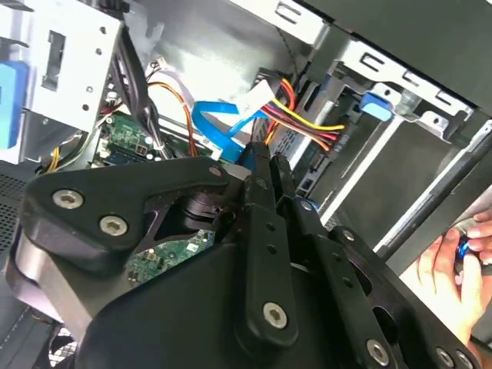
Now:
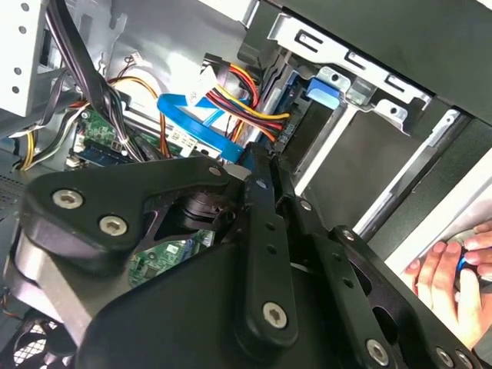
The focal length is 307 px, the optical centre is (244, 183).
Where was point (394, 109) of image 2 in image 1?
[437, 119]
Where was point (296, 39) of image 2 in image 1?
[360, 60]
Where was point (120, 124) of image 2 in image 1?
[157, 132]
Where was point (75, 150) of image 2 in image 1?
[102, 155]
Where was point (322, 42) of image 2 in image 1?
[383, 63]
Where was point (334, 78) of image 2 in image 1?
[386, 93]
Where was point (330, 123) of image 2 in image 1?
[377, 132]
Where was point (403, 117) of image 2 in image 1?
[444, 126]
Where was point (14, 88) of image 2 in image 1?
[84, 106]
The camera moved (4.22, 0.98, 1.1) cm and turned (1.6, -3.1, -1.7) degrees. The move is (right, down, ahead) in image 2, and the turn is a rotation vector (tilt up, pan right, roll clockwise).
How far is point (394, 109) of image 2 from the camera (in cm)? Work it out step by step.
In image 1: (437, 119)
Lens distortion: small
Corrected for the turn = (437, 119) rotated by (-1.6, 3.1, 1.7) degrees = (462, 132)
Shift in x = 462 - 394 = 68 px
Pixels from centre = 462 - 244 = 218 px
Depth = (focal length × move right - pixels from centre × move ahead) / shift = (307 × 4.22 - 218 × 1.1) / 68 = (1295.54 - 239.8) / 68 = 1055.74 / 68 = 15.5 cm
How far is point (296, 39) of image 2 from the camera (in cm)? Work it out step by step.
In image 1: (360, 60)
Lens distortion: small
Corrected for the turn = (360, 60) rotated by (-1.6, 3.1, 1.7) degrees = (382, 71)
Shift in x = 382 - 296 = 86 px
Pixels from centre = 382 - 244 = 138 px
Depth = (focal length × move right - pixels from centre × move ahead) / shift = (307 × 4.22 - 138 × 1.1) / 86 = (1295.54 - 151.8) / 86 = 1143.74 / 86 = 13.3 cm
